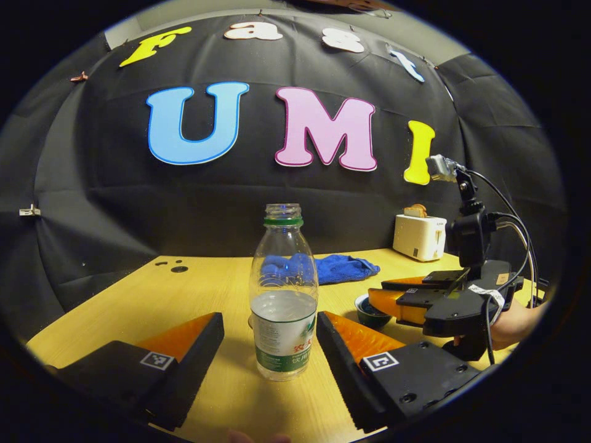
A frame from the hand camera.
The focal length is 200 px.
<question>point (328, 316) further than 20 cm from cam
True or false?</question>
<answer>false</answer>
<question>Can you tell how far point (356, 267) is from the camera?</question>
<answer>50.4 cm</answer>
<question>I need to know which of point (282, 211) and point (389, 256) is farther from the camera.</question>
<answer>point (389, 256)</answer>
<question>From this vantage point, how far off is point (143, 279)?</question>
<answer>40.3 cm</answer>
<question>Which is closer to where the photo was taken from, point (302, 306) or point (361, 198)?</question>
<answer>point (302, 306)</answer>
<question>I want to know how far point (302, 306) is from point (356, 267).</question>
<answer>40.0 cm</answer>
